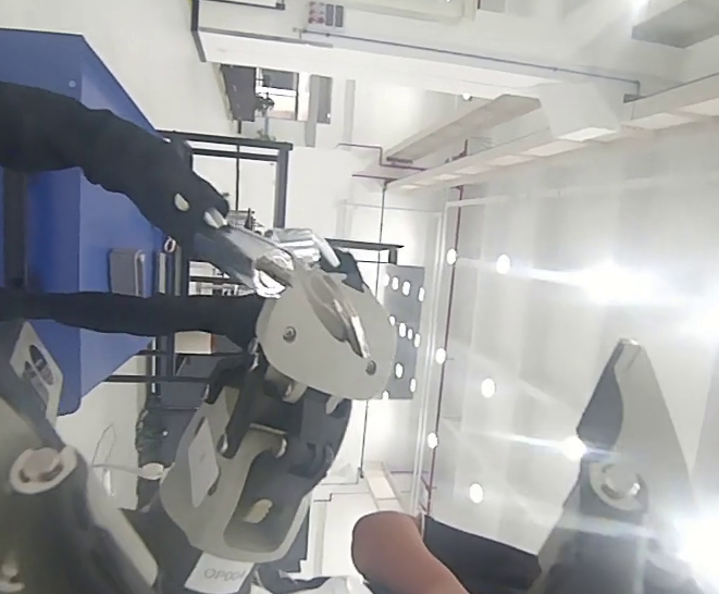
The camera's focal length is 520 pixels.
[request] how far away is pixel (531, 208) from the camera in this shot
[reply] Roughly 6972 mm.
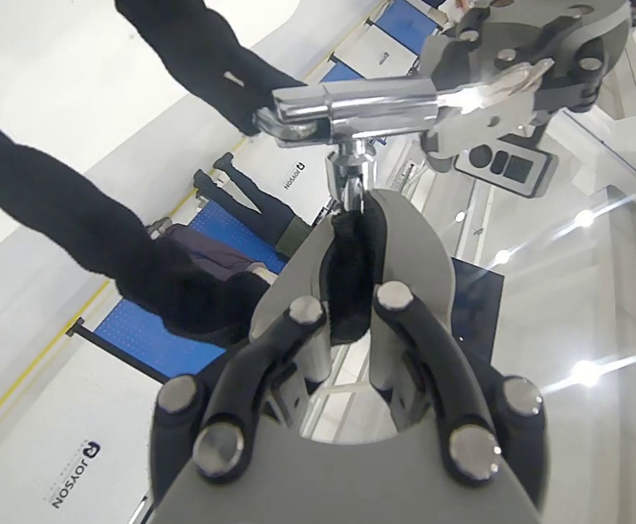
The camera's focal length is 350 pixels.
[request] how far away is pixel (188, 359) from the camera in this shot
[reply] Roughly 2879 mm.
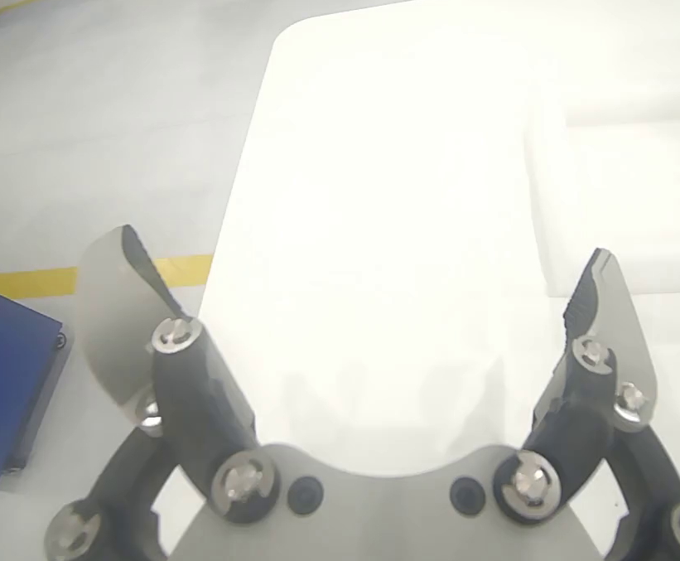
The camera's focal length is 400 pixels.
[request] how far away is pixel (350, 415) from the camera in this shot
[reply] Roughly 259 mm.
